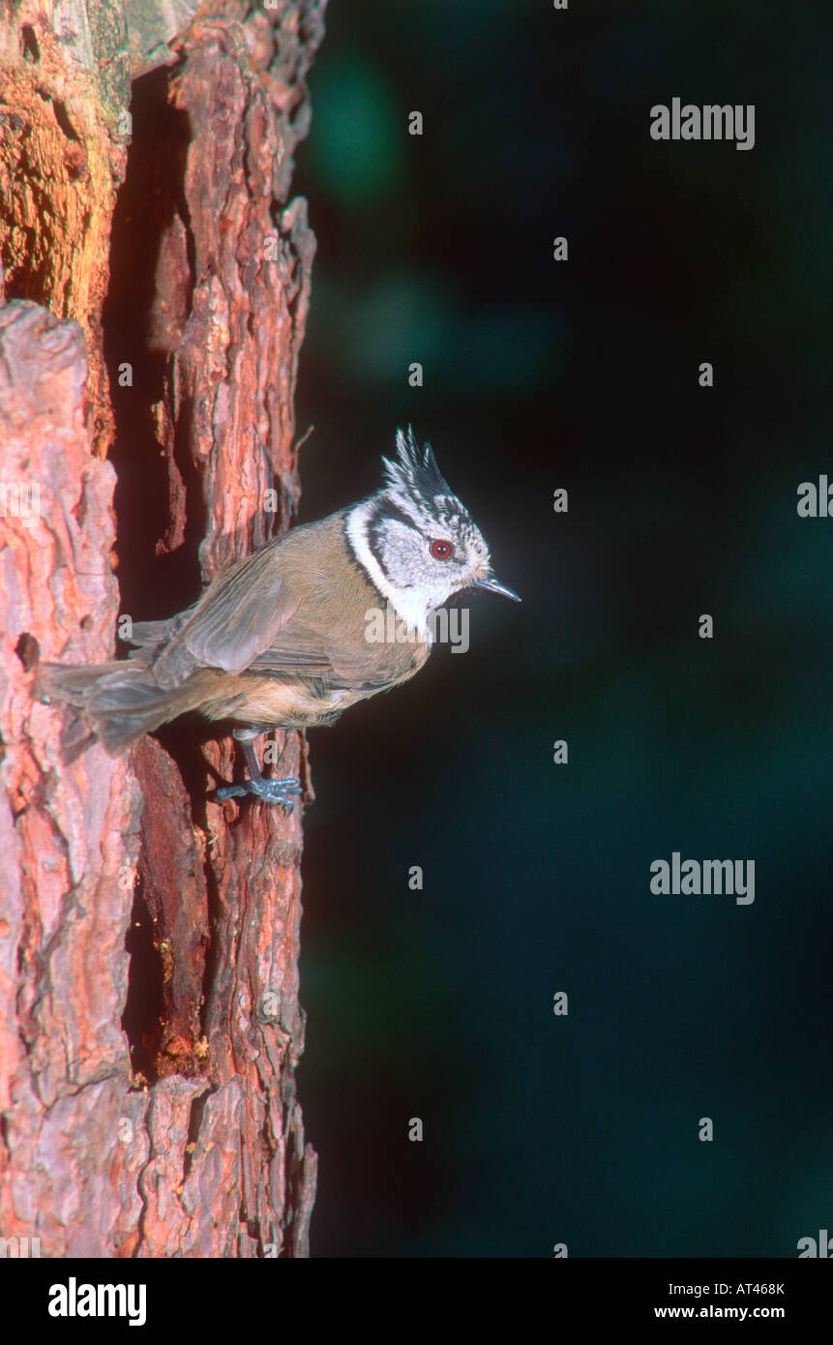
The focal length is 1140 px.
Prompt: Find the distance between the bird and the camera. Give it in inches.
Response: 9.7 inches

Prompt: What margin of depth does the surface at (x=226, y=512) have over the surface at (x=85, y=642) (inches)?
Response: 2.2 inches

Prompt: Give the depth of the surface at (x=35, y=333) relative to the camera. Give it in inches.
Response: 7.3 inches

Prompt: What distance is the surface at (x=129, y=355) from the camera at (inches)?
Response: 9.7 inches

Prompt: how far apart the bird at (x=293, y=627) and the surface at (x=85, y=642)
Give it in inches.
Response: 2.3 inches

